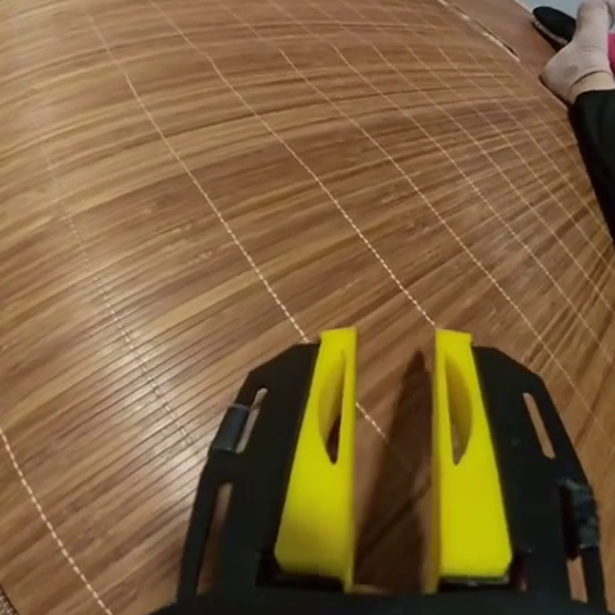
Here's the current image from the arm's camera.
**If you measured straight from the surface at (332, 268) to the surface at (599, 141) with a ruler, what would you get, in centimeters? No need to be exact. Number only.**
52

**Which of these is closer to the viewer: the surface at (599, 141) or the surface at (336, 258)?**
surface at (336, 258)

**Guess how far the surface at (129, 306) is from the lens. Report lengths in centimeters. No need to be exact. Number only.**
19

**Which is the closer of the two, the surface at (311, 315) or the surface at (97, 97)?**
surface at (311, 315)

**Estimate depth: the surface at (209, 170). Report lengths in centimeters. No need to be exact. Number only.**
25

